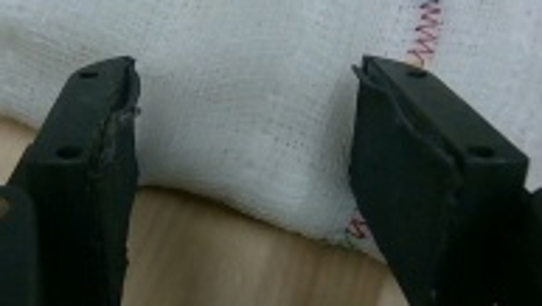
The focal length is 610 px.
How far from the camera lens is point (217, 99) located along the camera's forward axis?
11.1 cm

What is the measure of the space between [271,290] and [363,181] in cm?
2.5

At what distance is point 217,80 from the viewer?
4.40 inches

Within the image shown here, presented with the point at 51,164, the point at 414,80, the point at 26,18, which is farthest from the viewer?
the point at 26,18

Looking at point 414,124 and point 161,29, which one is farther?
point 161,29

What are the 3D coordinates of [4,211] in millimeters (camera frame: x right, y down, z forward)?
(-31, 7, 68)

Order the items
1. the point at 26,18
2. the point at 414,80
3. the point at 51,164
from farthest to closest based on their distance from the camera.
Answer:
the point at 26,18 → the point at 414,80 → the point at 51,164

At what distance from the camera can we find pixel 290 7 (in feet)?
0.38

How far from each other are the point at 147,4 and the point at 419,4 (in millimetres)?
51

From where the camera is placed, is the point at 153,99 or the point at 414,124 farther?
the point at 153,99

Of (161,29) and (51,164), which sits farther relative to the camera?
(161,29)

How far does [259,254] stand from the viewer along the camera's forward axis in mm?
108

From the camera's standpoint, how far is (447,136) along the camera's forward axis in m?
0.08

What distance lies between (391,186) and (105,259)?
41mm

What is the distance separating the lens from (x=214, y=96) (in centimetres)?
11.1

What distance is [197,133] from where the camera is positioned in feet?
0.36

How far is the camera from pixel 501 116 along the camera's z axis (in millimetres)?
108

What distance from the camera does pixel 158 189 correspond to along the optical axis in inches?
4.34

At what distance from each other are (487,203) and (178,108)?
5.4 centimetres

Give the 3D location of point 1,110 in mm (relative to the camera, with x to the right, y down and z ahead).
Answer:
(-51, -8, 111)

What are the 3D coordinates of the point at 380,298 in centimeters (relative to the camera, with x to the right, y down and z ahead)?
(1.8, 2.5, 10.8)

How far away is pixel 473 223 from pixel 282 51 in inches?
1.89
